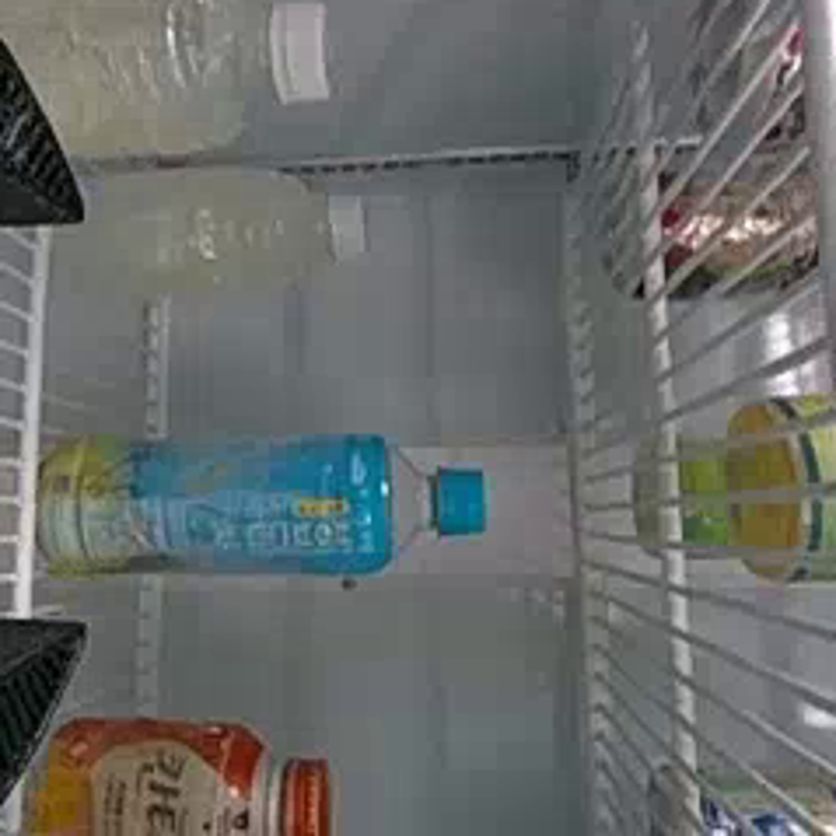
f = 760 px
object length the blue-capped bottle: 0.20 meters
